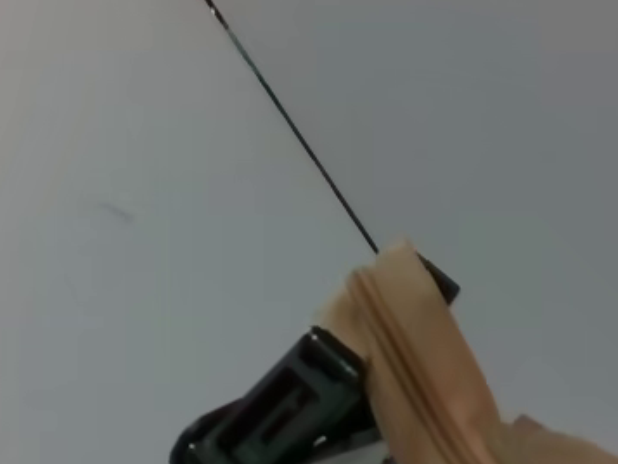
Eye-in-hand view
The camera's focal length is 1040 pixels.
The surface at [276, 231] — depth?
Roughly 80.1 centimeters from the viewpoint.
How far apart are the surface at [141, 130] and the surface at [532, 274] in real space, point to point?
approx 30.0 centimeters
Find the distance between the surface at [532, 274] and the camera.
It's roughly 68.8 centimeters from the lens.
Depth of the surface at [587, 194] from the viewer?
About 64.6 centimeters.
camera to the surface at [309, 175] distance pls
79.6 centimeters.
